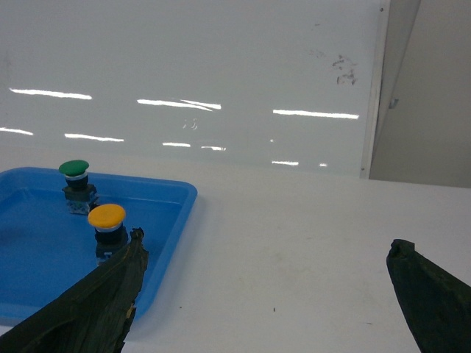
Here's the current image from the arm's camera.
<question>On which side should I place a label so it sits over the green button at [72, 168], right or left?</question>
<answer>Left.</answer>
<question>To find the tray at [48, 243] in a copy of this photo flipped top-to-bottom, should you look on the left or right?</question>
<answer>Left.</answer>
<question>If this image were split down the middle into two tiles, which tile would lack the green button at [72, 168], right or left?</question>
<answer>Right.</answer>
